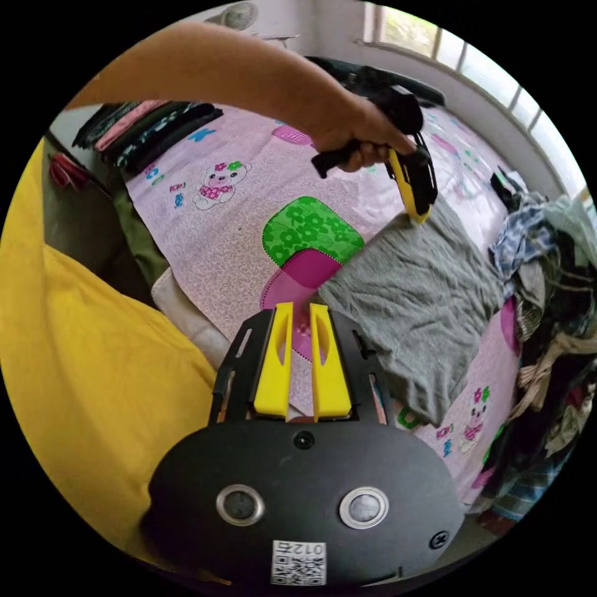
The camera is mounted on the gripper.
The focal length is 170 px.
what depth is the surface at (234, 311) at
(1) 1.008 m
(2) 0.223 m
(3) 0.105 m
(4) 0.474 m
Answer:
(2)
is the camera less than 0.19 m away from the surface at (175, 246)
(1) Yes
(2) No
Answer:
(2)
